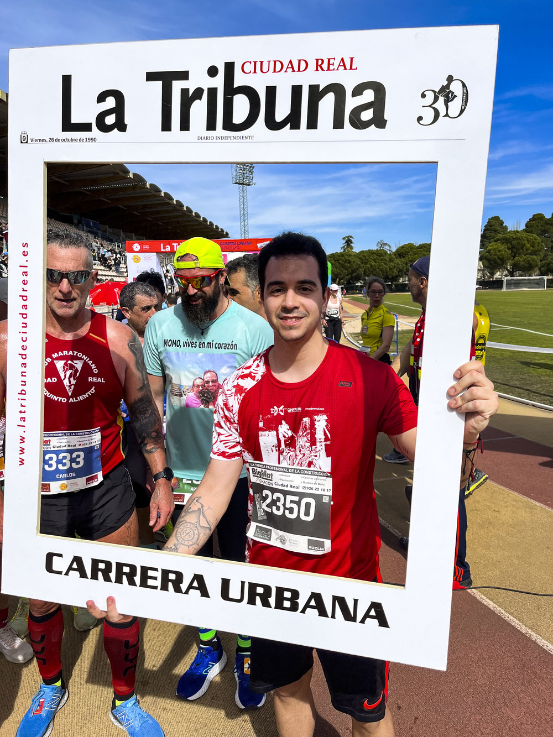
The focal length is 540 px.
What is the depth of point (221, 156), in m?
1.059
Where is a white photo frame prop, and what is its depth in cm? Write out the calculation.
Pixel: (245, 127)
Opposite edges: (250, 632), (263, 39)
Size in pixels = sqrt((263 - 250)^2 + (632 - 39)^2) = 593 px
Real size ≈ 117.4 cm
Depth = focal length * real size / size in pixels = 540 * 117.4 / 593 = 106.9 cm
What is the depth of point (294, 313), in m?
1.228
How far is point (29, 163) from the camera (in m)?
1.127
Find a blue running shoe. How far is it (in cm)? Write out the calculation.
Pixel: (244, 685)
Opposite edges: (238, 653), (251, 708)
Size in pixels = sqrt((251 - 238)^2 + (708 - 653)^2) = 57 px
Real size ≈ 19.1 cm
Depth = focal length * real size / size in pixels = 540 * 19.1 / 57 = 180.9 cm
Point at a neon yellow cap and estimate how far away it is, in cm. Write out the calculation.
Pixel: (201, 254)
Opposite edges: (175, 254), (222, 256)
Size in pixels = sqrt((222 - 175)^2 + (256 - 254)^2) = 47 px
Real size ≈ 17.0 cm
Depth = focal length * real size / size in pixels = 540 * 17.0 / 47 = 195.3 cm
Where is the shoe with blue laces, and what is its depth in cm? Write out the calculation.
Pixel: (201, 672)
Opposite edges: (182, 698), (221, 645)
Size in pixels = sqrt((221 - 182)^2 + (698 - 645)^2) = 66 px
Real size ≈ 23.0 cm
Depth = focal length * real size / size in pixels = 540 * 23.0 / 66 = 188.2 cm
